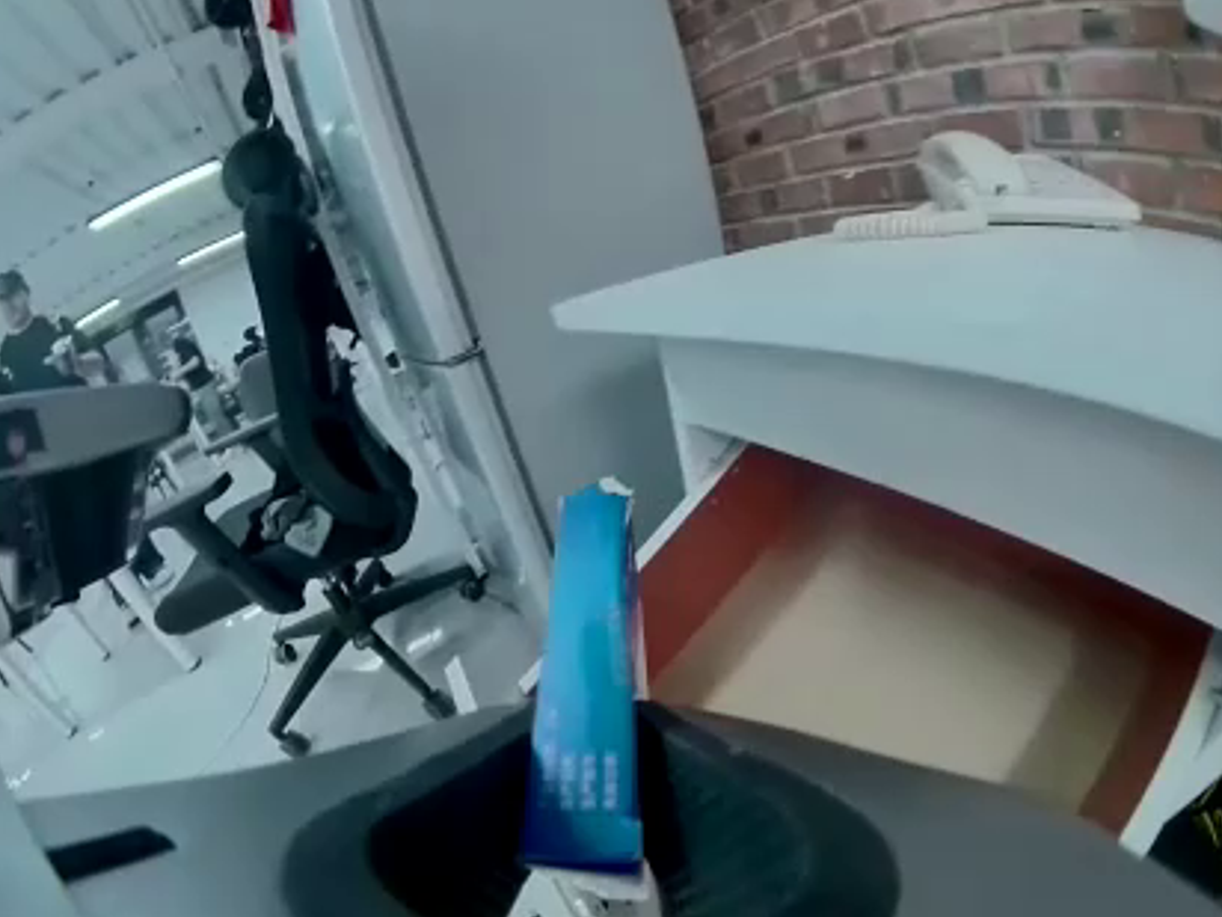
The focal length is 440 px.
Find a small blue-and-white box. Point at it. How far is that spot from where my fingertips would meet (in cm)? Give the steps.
Where the fingertips would meet: at (567, 700), depth ≈ 10.7 cm
Small blue-and-white box: at (591, 669), depth ≈ 10.0 cm
Ahead = object depth - fingertip depth = 10.0 - 10.7 = -0.7 cm
Right of the fingertips ≈ 0.6 cm
Down from the fingertips ≈ -1.1 cm
Straight-line distance = √(ahead² + right² + down²) = √((-0.7)² + 0.6² + (-1.1)²) = 1.4 cm
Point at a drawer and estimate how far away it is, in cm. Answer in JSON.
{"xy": [953, 624], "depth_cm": 23.3}
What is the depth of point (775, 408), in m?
0.211
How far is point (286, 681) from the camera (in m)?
1.039
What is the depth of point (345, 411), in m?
0.800
